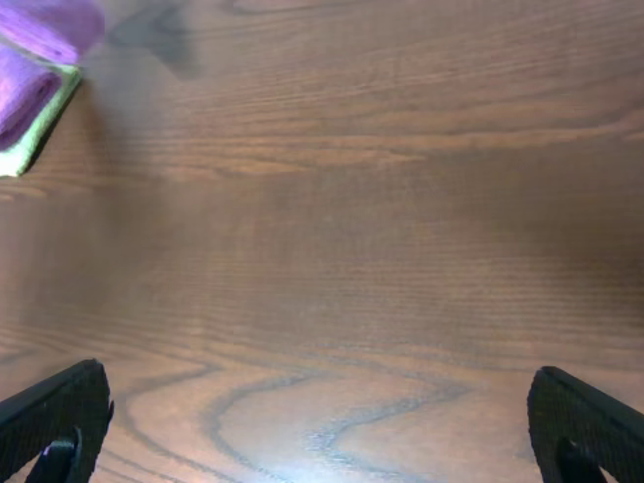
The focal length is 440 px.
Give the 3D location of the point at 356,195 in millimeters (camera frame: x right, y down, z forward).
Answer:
(29, -39, 372)

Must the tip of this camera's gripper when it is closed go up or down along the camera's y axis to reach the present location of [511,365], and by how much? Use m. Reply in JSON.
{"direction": "down", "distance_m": 0.047}

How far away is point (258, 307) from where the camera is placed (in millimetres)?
365

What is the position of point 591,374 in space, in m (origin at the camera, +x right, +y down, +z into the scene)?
(0.166, 0.083, 0.270)

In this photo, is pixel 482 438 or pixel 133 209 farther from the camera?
pixel 133 209

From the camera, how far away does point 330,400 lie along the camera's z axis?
1.042ft

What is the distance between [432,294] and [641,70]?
23.1cm

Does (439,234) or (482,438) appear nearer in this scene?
(482,438)

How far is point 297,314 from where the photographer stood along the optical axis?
1.150 ft

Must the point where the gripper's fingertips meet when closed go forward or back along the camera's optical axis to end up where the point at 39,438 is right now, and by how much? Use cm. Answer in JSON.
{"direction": "back", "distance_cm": 2.3}

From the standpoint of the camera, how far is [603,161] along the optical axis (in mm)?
312

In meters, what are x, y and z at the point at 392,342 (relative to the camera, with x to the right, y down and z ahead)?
(0.051, 0.073, 0.317)

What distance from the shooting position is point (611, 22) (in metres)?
0.348

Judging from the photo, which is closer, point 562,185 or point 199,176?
point 562,185

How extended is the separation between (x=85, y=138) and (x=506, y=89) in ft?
1.559

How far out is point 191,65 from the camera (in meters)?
0.508

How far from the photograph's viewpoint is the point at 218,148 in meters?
0.446

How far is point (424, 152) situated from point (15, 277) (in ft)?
1.517

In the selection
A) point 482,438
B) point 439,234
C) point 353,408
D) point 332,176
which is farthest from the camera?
point 332,176

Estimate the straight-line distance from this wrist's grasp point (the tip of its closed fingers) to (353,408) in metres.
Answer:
0.232

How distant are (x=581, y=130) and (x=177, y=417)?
38.7cm

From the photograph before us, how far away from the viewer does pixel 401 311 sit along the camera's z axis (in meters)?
0.323

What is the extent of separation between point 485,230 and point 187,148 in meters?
0.312

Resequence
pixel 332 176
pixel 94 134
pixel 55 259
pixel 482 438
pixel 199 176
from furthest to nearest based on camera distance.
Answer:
1. pixel 94 134
2. pixel 55 259
3. pixel 199 176
4. pixel 332 176
5. pixel 482 438

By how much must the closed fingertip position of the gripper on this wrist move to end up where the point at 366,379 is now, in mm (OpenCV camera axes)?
(34, 65, 219)

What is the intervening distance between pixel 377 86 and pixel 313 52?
9.1 cm

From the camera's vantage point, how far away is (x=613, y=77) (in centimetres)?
33.2
